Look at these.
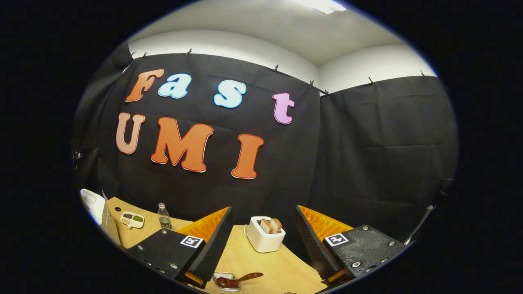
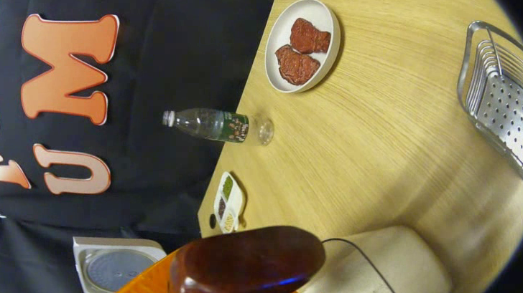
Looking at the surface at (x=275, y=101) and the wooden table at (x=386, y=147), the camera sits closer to the wooden table at (x=386, y=147).
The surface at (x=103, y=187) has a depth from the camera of 77.7 cm.
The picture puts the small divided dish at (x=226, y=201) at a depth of 64.3 cm.
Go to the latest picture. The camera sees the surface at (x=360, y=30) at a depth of 28.4 cm.
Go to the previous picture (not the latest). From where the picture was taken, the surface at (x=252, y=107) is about 87.4 cm away.
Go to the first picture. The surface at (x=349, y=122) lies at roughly 90.2 cm from the camera.
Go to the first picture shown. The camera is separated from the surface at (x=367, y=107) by 75.6 cm.
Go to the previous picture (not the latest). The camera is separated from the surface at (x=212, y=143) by 76.1 cm.
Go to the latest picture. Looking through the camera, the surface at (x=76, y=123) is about 56.9 cm away.
